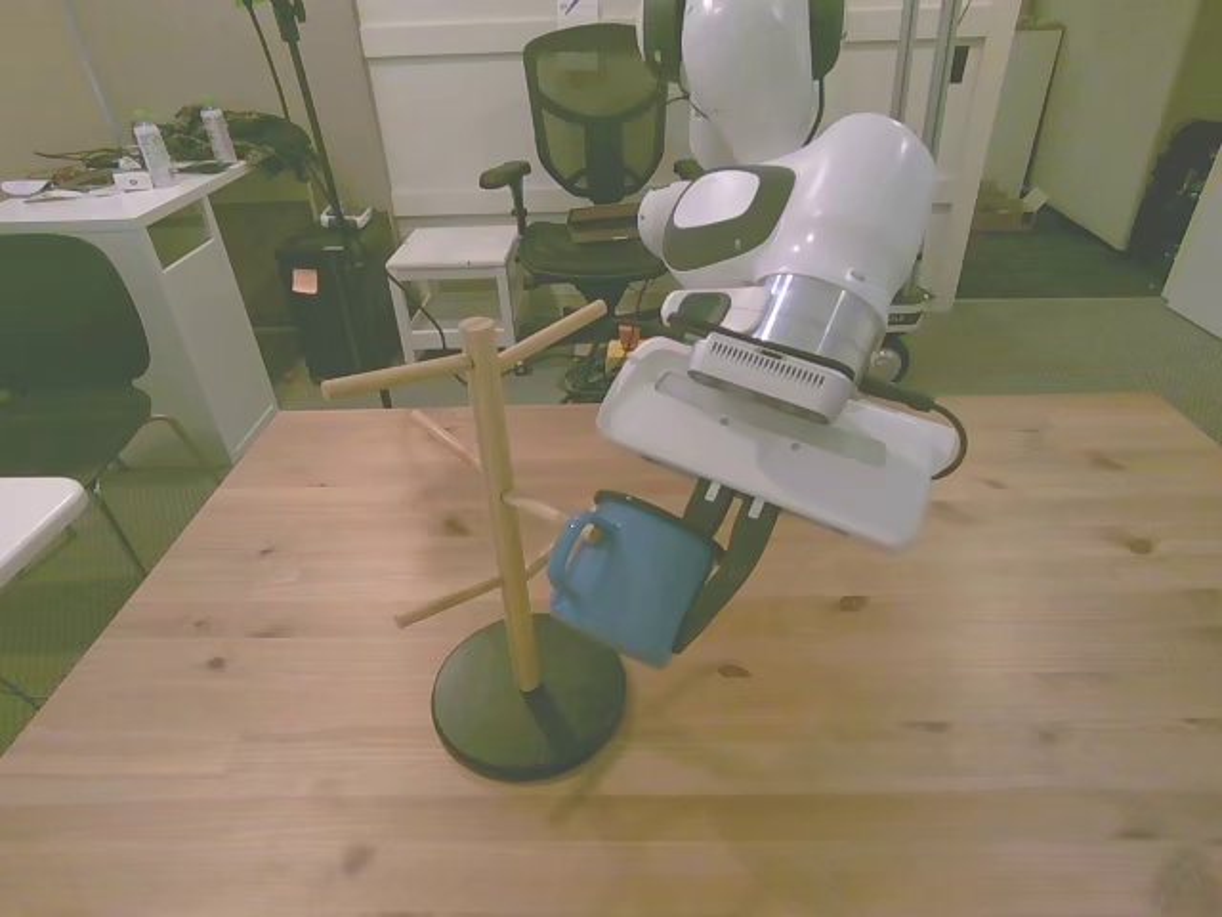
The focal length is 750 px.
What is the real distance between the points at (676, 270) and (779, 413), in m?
0.142
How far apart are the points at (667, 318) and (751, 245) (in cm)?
7.2
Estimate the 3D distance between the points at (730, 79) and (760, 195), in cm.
20.6
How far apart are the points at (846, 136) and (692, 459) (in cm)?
22.2
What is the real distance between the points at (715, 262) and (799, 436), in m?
0.138
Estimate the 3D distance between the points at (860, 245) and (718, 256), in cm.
9.2
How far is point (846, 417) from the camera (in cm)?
43.2
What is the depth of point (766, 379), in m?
0.438
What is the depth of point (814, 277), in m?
0.437
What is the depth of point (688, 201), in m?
0.528
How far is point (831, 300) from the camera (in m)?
0.429
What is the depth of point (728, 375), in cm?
45.7
